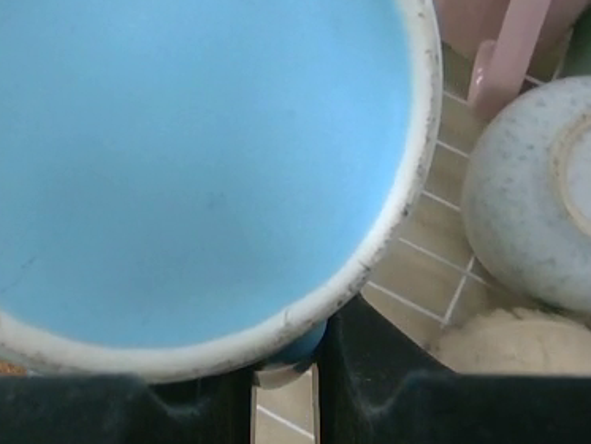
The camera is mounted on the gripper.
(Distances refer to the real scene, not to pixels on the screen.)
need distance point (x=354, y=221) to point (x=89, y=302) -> 3.2 cm
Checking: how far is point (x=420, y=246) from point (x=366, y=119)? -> 28.8 cm
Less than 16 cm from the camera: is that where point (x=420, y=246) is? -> no
